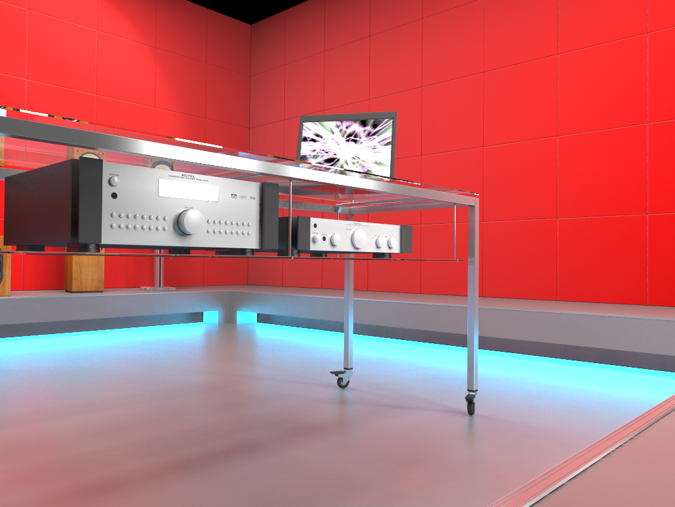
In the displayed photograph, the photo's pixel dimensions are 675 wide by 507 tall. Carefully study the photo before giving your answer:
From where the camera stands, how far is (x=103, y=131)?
3.23 feet

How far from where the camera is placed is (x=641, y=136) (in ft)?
10.6

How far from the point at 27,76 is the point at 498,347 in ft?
12.1

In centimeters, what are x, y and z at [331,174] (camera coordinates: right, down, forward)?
(-1, -18, 135)

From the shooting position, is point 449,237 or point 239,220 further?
point 449,237

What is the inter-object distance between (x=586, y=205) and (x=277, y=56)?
10.4 ft

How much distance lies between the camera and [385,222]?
4455 millimetres

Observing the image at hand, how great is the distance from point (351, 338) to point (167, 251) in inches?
125

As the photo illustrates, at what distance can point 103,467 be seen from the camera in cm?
132

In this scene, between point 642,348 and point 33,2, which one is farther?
point 33,2

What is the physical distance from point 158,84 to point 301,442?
4.14 metres

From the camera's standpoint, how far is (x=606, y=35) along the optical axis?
3374mm

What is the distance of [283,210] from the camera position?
17.3 ft

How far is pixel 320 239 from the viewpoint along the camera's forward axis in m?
1.37

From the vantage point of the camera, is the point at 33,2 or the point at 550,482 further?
the point at 33,2

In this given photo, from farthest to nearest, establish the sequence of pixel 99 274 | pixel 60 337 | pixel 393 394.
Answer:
pixel 99 274, pixel 60 337, pixel 393 394

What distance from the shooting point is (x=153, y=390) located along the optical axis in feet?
6.94

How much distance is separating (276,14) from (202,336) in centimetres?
322

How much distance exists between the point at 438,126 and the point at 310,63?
59.0 inches

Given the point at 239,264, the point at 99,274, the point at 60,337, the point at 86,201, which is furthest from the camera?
the point at 239,264

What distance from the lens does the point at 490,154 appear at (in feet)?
12.7

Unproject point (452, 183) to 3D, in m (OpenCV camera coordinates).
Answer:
(0.80, -0.48, 4.06)

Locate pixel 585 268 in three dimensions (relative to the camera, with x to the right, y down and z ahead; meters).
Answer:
(1.45, 0.09, 3.43)
